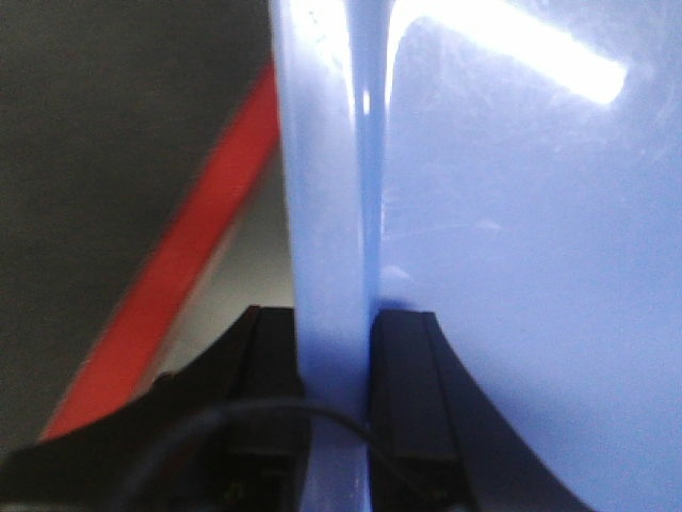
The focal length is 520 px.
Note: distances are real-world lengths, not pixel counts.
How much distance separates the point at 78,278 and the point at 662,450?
0.892 feet

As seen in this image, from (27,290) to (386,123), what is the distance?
0.251 m

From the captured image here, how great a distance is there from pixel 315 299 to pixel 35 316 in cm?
24.9

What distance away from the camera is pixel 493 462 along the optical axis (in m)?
0.069

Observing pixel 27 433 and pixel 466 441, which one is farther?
pixel 27 433

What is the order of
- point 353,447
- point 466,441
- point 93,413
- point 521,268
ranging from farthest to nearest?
1. point 93,413
2. point 521,268
3. point 353,447
4. point 466,441

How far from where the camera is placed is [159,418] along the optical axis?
73 millimetres

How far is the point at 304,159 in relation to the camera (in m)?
0.091

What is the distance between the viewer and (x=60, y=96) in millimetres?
298

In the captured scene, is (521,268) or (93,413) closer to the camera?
(521,268)

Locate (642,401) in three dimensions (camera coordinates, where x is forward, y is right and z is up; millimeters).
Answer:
(137, 81, -44)

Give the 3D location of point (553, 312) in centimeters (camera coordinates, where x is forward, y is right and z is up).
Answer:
(12.9, 5.5, -1.9)

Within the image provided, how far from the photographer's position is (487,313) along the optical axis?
0.428 ft

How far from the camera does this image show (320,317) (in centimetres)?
9.8

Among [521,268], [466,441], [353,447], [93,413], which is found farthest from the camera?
[93,413]

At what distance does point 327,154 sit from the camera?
3.59 inches

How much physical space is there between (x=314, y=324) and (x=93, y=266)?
0.756ft

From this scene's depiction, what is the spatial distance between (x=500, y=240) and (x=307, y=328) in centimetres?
5.6

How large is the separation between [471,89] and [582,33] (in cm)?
2.7

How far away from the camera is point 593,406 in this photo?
0.449ft

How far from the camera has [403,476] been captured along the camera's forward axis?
7.1 centimetres

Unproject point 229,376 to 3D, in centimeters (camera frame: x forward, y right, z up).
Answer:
(8.5, -1.6, -2.3)
